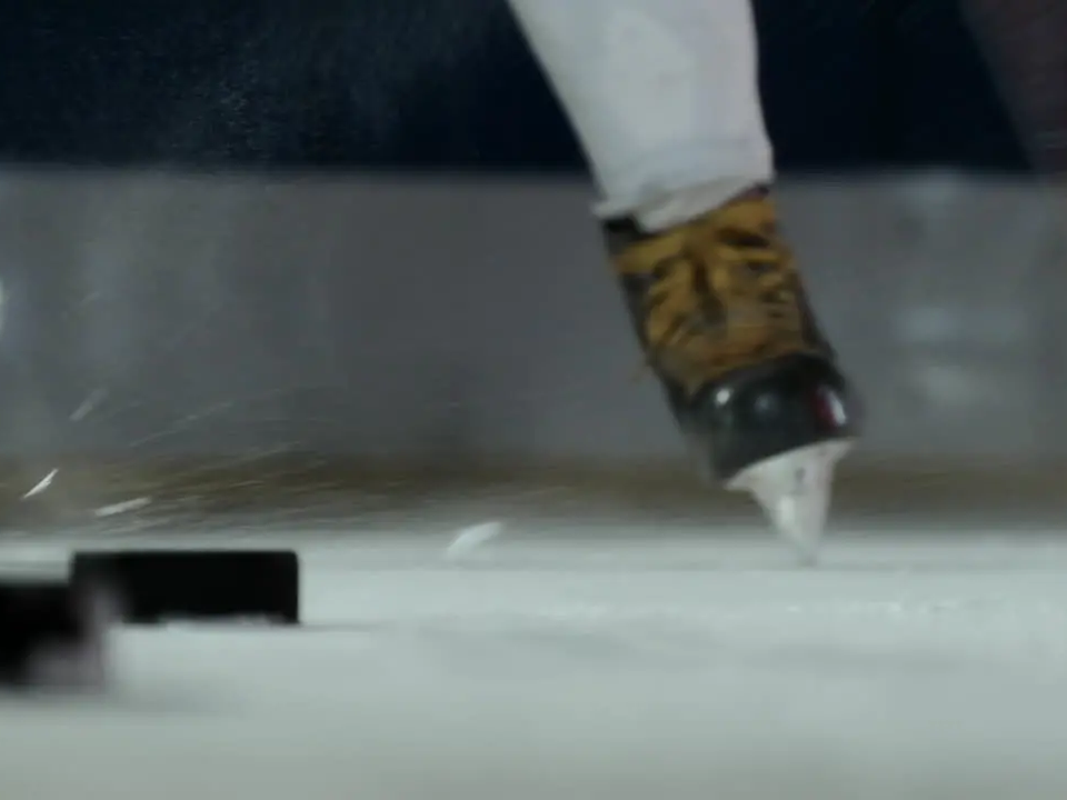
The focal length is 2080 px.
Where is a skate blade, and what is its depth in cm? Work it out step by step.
Location: (795, 492)
Opposite edges: (799, 562), (800, 449)
Size in pixels = √((800 − 799)² + (562 − 449)²) = 113 px
True size ≈ 5.6 cm
Distance = focal length × true size ÷ size in pixels = 2080 × 5.6 ÷ 113 = 103.1 cm
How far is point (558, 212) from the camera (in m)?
1.19
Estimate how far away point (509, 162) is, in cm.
119.1
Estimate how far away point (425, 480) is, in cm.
115.4
